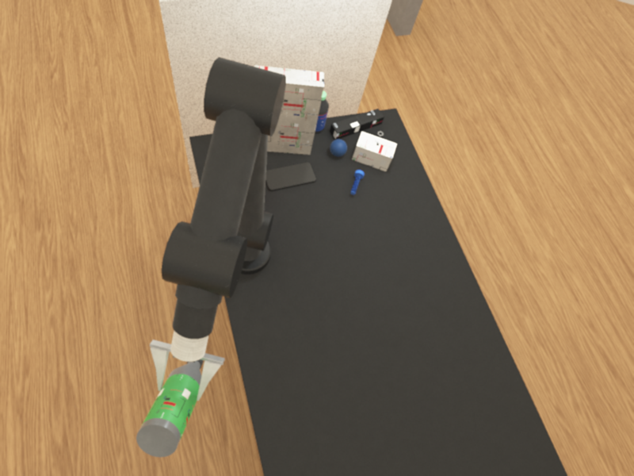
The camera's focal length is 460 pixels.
Tell me the distance from the camera to the box at (374, 151).
A) 2.4 meters B) 1.5 meters
B
How far does the bottle at (170, 411) lie from the point of view of this shot?
A) 0.8 meters B) 0.2 meters C) 0.4 meters
A
Calculate the distance from the ball at (338, 147) to the spot at pixel (285, 318).
A) 0.9 meters B) 0.6 meters C) 0.4 meters D) 1.5 meters
B
Camera-to-phone at (290, 176) range?
A) 1.5 meters B) 3.2 meters
A
Does the ball at (338, 147) appear deeper in the image than the spot at pixel (223, 113)?
A) Yes B) No
A
Compare the depth of the spot at pixel (253, 61) and the spot at pixel (506, 408). Which is farther?
A) the spot at pixel (253, 61) B) the spot at pixel (506, 408)
A
Now find how far the box at (374, 151) is from the bottle at (170, 411).
A) 1.0 meters B) 0.5 meters C) 0.3 meters D) 0.1 meters
A
